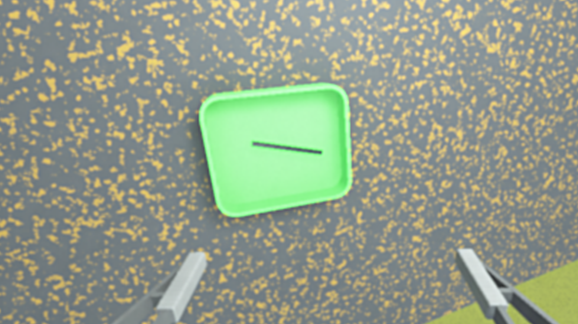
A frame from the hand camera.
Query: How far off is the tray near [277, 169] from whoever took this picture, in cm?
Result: 37.2
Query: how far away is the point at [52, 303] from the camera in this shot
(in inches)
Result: 14.6
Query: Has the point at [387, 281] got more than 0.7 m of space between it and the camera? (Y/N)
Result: N
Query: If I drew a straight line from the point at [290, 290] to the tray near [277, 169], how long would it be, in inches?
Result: 6.5
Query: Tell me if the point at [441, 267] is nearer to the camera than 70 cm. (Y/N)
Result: Y
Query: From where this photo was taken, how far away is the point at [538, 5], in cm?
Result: 37.6
